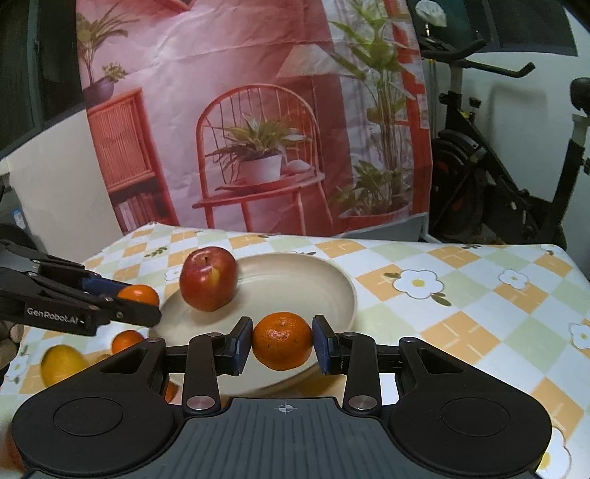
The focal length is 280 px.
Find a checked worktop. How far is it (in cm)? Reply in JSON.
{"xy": [461, 313], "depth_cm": 21.4}
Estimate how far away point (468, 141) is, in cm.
84.6
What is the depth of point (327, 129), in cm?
87.4
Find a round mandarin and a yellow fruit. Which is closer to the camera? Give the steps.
Round mandarin: at (282, 340), depth ≈ 12.7 cm
Yellow fruit: at (61, 363), depth ≈ 17.1 cm
Comparison: 12.7 < 17.1
Closer: round mandarin
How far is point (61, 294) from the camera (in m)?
0.131
